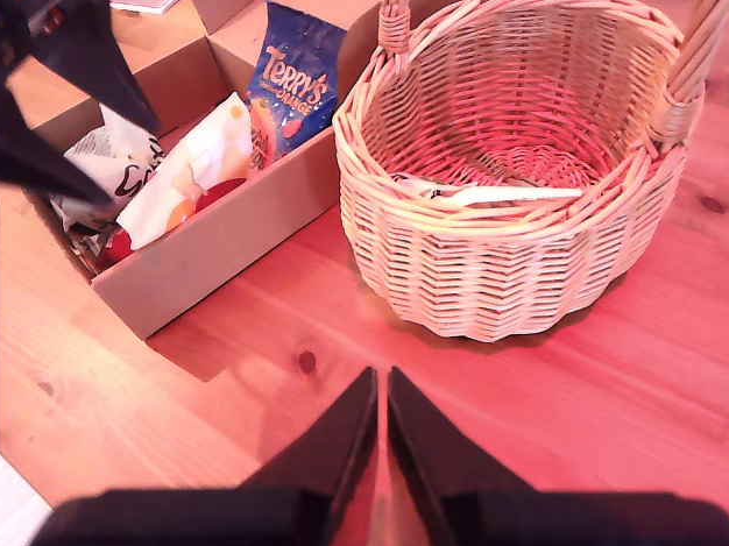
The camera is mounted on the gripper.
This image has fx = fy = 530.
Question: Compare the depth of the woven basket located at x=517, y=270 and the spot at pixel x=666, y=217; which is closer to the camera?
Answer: the woven basket located at x=517, y=270

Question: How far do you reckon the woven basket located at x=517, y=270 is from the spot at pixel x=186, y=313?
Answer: around 241mm

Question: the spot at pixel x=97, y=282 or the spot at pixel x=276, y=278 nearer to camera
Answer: the spot at pixel x=97, y=282

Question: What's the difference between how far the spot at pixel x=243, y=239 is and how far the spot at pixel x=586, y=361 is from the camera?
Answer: around 63mm

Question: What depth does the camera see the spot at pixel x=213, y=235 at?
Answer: around 353mm

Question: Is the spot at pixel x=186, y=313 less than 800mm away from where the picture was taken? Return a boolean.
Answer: true

